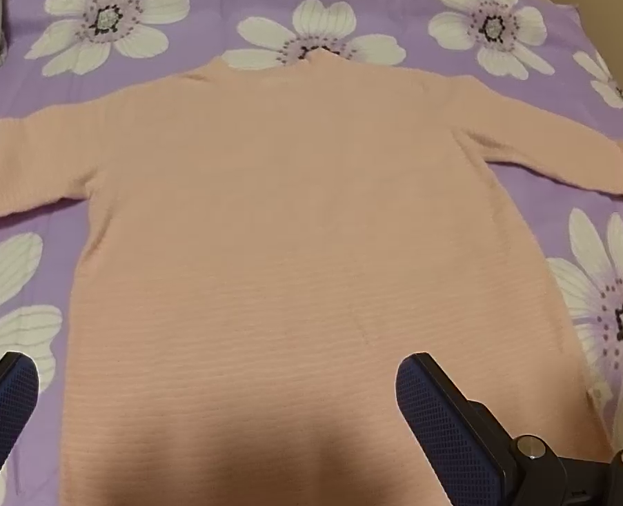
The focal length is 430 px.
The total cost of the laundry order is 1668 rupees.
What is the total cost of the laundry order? 1668 rupees
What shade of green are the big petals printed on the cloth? The big petals are not green; they are white or cream.
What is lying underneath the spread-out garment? The garment is lying on top of a purple cloth with a floral print.
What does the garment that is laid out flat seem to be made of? Ribbed knit fabric
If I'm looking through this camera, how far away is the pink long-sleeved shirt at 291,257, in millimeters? around 310 millimetres
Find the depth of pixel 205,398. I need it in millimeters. around 244 millimetres
